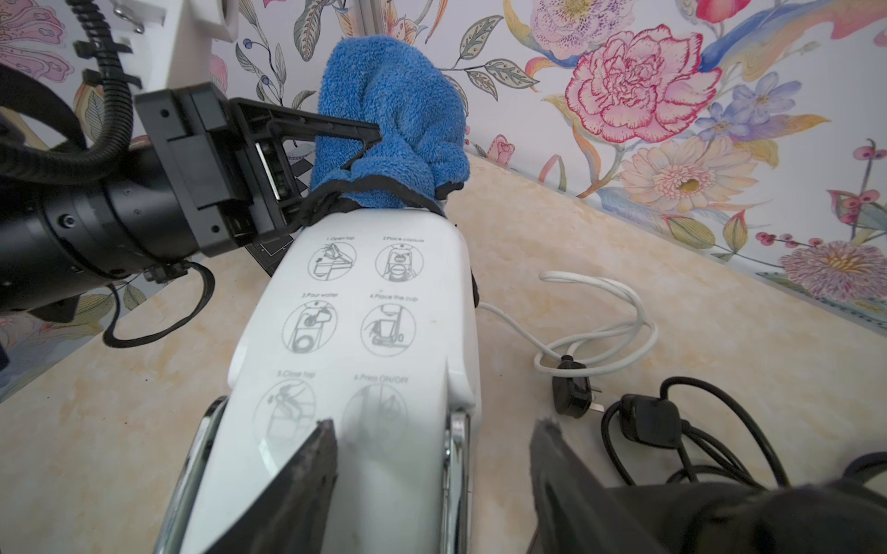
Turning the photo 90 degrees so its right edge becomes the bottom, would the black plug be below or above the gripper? below
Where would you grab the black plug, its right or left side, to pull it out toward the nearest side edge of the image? right
